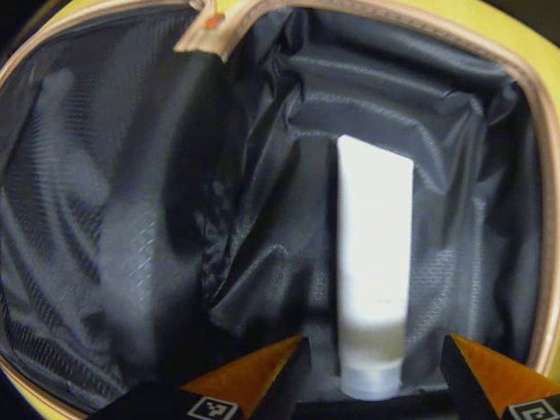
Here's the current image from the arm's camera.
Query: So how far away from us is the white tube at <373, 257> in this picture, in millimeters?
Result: 129 mm
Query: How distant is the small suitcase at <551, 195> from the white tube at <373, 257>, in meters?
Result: 0.122 m
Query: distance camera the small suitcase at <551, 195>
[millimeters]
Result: 110 mm
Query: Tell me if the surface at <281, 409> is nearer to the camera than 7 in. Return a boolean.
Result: true
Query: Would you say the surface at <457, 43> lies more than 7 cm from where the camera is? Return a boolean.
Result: true
